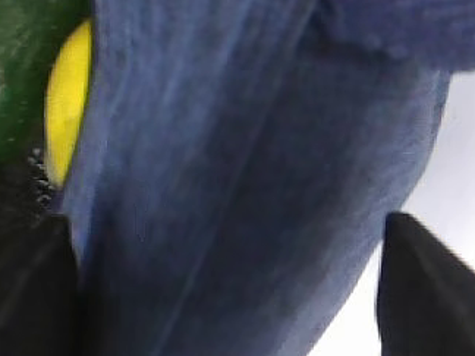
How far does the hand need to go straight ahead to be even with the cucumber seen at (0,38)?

7.2 cm.

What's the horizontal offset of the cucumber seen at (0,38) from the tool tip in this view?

Left by 5.4 cm.

